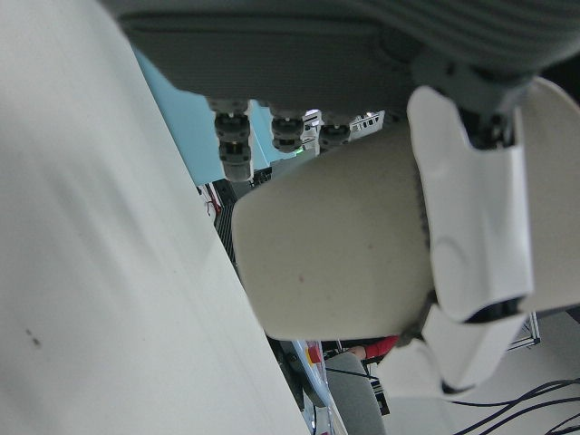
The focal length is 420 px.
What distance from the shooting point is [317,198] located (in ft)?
0.347

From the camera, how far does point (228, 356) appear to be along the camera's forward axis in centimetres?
39.6

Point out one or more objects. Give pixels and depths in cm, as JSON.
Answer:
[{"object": "beige cup", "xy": [335, 263], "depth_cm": 10.4}]

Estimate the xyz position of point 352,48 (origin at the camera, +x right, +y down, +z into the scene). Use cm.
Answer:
(1.1, -3.0, 7.5)

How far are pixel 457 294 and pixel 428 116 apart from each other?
34 millimetres

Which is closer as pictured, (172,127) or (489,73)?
(489,73)

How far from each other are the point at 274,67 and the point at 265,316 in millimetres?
66

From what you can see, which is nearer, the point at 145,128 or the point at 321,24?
the point at 321,24

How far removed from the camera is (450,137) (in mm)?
73

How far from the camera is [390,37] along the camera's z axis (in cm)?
7.3

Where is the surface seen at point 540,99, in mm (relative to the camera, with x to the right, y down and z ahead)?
(55, -26, 92)

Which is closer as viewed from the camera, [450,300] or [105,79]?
[450,300]

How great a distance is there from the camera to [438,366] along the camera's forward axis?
0.309 ft

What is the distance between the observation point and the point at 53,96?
0.854ft

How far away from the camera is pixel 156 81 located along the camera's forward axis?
44.0 cm

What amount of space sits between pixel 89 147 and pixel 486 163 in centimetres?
27.2

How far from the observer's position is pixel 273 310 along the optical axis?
0.113 meters

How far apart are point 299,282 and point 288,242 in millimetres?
11
